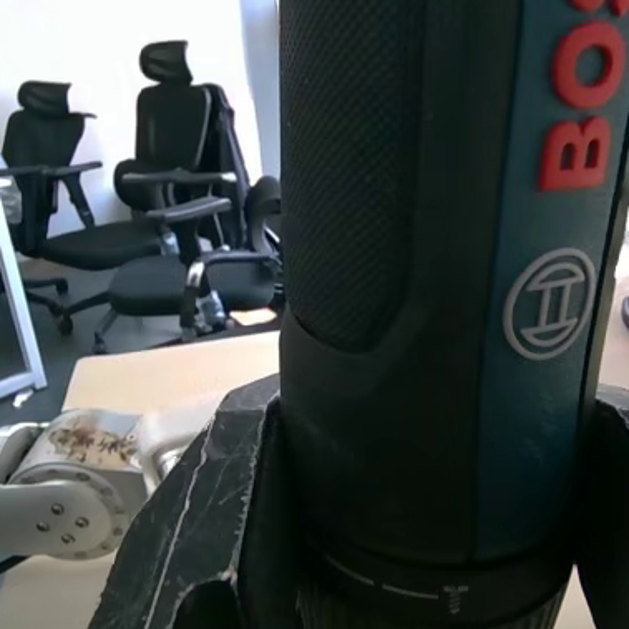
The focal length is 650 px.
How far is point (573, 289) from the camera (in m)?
0.062
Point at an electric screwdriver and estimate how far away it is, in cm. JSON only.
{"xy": [470, 67], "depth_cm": 5.4}
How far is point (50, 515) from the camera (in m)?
0.280
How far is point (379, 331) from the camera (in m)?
0.061
